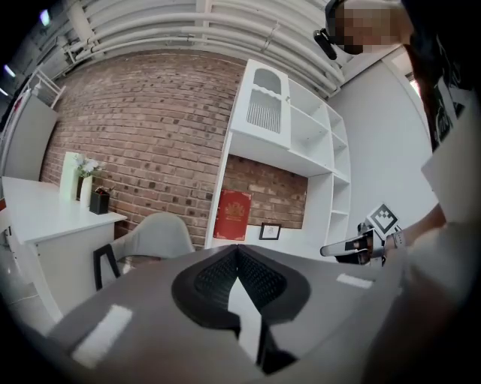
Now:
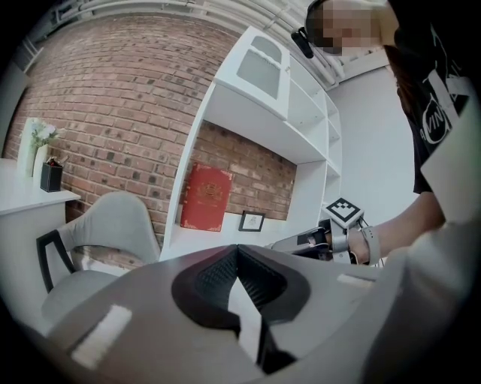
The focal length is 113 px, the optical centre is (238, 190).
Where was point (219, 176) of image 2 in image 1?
[241, 197]
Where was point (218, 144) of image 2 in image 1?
[237, 169]
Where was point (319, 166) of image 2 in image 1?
[326, 178]
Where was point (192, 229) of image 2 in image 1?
[223, 239]
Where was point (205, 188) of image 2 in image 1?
[231, 207]
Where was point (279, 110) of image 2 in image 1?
[283, 143]
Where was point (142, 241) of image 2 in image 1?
[182, 250]
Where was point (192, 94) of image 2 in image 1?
[212, 129]
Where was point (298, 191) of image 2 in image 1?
[310, 202]
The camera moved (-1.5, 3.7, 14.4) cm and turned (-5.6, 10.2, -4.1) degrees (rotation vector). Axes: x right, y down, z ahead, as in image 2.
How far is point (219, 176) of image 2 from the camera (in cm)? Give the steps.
In image 1: (241, 197)
Lens distortion: small
Corrected for the turn = (241, 197) rotated by (5.6, -10.2, 4.1) degrees = (221, 185)
Disparity in y = 185 - 176 = 9 px, too small to triangulate
Depth ≈ 48.1 cm
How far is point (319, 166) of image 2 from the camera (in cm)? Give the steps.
In image 1: (326, 178)
Lens distortion: too large to triangulate
Depth ≈ 62.1 cm
